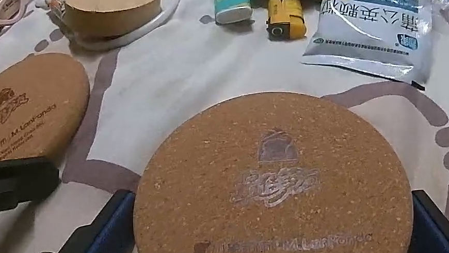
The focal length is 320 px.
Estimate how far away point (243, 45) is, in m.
0.170
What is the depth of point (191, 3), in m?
0.200
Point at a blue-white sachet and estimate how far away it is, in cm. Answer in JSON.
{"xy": [377, 16], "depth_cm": 16.4}
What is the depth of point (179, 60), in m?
0.160
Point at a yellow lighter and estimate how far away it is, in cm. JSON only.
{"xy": [285, 16], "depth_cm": 17.6}
